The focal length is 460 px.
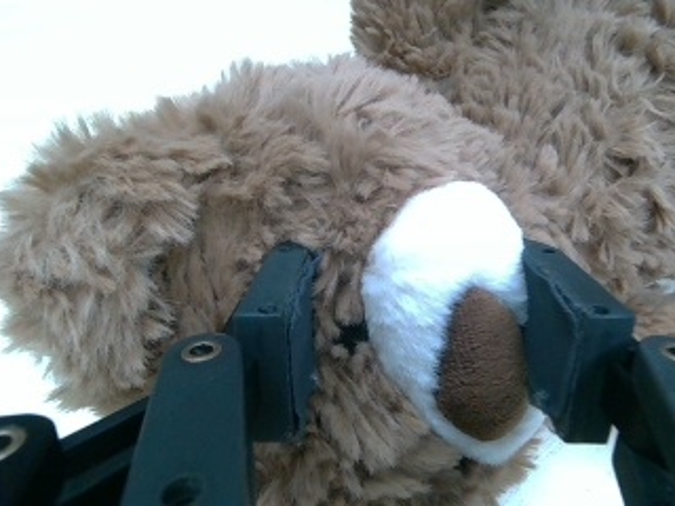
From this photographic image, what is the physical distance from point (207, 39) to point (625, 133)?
0.253 m

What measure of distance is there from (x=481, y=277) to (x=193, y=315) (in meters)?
0.063

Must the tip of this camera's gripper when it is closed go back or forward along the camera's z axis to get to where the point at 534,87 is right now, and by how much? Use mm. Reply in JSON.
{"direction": "forward", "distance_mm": 49}

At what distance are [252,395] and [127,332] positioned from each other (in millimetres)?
51

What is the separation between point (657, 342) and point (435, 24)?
0.492 feet

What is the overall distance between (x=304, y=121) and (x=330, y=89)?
11mm

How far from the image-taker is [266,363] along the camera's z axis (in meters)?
0.075

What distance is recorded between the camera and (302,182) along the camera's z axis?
9.8 centimetres

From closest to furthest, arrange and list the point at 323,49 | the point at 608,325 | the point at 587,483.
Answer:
the point at 608,325 → the point at 587,483 → the point at 323,49

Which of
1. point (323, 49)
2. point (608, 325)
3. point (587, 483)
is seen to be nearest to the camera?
point (608, 325)

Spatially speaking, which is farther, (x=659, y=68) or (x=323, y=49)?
(x=323, y=49)

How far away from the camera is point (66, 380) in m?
0.111

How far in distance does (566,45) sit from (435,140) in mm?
97

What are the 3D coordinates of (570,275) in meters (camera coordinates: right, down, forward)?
(0.045, 0.004, 0.085)

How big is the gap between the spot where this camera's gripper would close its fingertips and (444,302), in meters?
0.022

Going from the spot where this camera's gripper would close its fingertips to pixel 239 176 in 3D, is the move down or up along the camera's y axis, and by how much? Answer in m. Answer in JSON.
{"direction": "up", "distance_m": 0.027}

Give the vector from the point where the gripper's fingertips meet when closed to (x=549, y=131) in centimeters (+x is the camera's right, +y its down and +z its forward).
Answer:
(5.7, -5.1, 4.5)

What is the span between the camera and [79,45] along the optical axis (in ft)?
0.952

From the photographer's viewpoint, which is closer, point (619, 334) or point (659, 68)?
point (619, 334)

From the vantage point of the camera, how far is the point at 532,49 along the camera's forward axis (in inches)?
6.45

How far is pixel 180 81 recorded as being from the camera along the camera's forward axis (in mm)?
273

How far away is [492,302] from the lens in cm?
9.0

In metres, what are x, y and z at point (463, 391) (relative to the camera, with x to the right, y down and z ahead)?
(0.025, 0.027, 0.089)

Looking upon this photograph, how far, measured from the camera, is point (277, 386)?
76 millimetres

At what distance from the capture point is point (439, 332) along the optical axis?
9.1cm

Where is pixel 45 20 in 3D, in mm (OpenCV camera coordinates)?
(-184, -148, 304)

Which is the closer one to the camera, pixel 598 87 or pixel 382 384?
pixel 382 384
